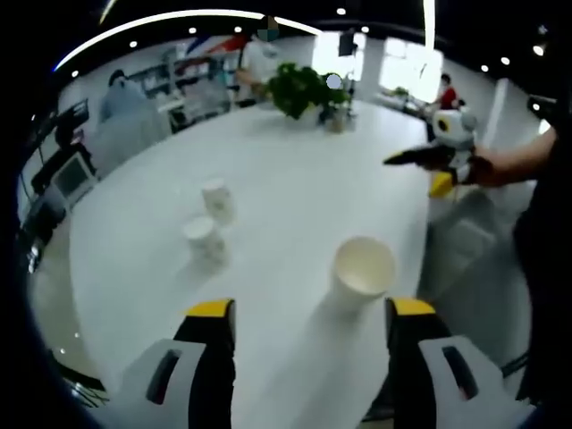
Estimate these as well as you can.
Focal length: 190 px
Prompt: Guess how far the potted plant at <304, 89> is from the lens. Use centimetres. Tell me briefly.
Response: From where the picture was taken, the potted plant at <304, 89> is about 59.7 centimetres away.

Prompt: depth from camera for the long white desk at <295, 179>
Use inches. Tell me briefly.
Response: The long white desk at <295, 179> appears at a camera distance of 18.8 inches.

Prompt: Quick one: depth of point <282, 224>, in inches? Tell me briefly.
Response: Looking through the camera, point <282, 224> is about 14.3 inches away.

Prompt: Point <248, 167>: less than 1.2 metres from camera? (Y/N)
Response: Y

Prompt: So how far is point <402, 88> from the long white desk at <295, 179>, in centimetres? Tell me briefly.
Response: As the crow flies, point <402, 88> to the long white desk at <295, 179> is 422.1 centimetres.

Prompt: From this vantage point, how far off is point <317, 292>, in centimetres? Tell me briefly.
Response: Point <317, 292> lies at roughly 27.1 centimetres from the camera.

